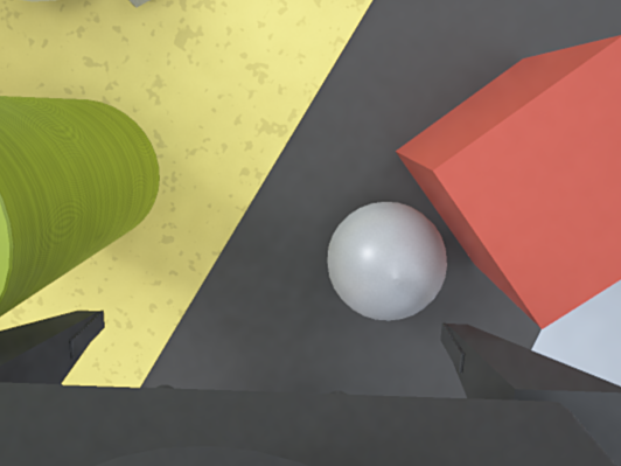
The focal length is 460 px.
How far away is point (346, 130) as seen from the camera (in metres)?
0.165

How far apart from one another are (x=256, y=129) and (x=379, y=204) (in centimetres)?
5.3

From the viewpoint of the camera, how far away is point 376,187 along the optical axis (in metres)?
0.170

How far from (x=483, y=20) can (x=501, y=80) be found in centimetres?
2.2

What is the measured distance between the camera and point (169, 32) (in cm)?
15.6

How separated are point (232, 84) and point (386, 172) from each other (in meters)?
0.064

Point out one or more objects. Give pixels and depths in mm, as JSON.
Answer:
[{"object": "cylinder", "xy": [32, 197], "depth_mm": 93}, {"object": "cube", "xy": [559, 175], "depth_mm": 115}, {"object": "ball", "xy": [386, 261], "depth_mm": 137}]

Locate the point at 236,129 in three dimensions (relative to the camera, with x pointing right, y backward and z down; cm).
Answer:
(-2.7, -16.4, -3.8)

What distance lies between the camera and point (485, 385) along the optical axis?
113 millimetres

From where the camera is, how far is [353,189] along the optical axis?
0.171 m

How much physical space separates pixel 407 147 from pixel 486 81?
0.123ft

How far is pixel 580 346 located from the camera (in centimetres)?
105.5

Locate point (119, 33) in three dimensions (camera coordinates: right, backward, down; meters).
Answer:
(-0.066, -0.156, -0.069)

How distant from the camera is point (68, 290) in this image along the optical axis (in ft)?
0.594

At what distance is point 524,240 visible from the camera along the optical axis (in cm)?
11.9
